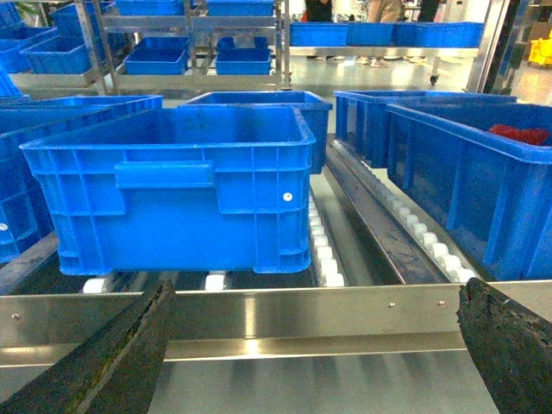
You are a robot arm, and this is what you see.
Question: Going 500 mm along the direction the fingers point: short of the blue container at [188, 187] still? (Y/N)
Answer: N.

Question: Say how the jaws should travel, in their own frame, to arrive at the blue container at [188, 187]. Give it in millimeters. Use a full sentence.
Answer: It's 111 mm left, 87 mm down and 252 mm forward in the gripper's frame.

